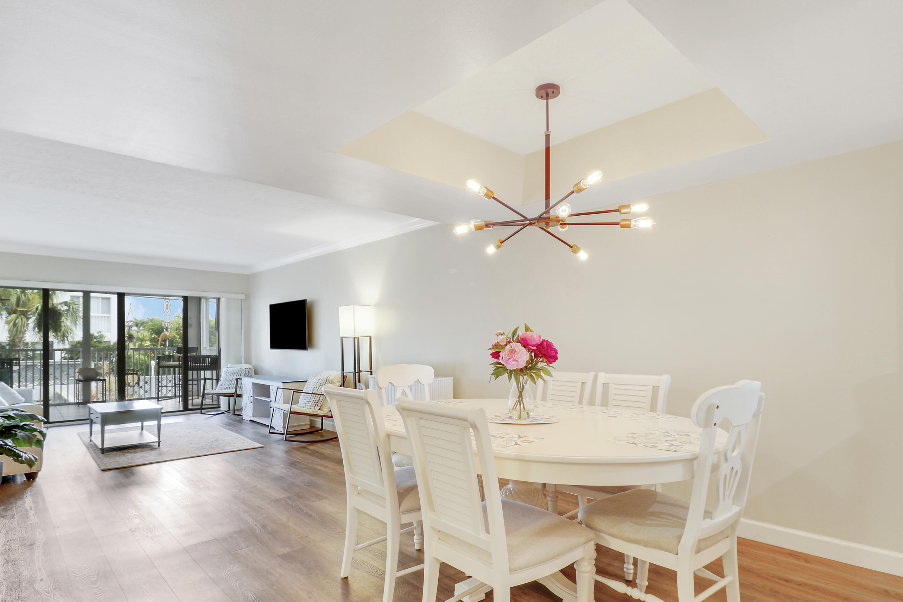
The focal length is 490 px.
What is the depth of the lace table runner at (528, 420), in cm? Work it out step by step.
Opposite edges: (487, 417), (559, 420)
Physical span ≈ 34.1 cm
Span in pixels = √((559 − 487)² + (420 − 417)²) = 72 px
Distance = focal length × physical span ÷ span in pixels = 490 × 34.1 ÷ 72 = 232.1 cm
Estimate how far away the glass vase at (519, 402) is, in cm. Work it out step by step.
Opposite edges: (516, 382), (523, 419)
Physical span ≈ 18.8 cm
Span in pixels = √((523 − 516)² + (419 − 382)²) = 38 px
Distance = focal length × physical span ÷ span in pixels = 490 × 18.8 ÷ 38 = 242.4 cm
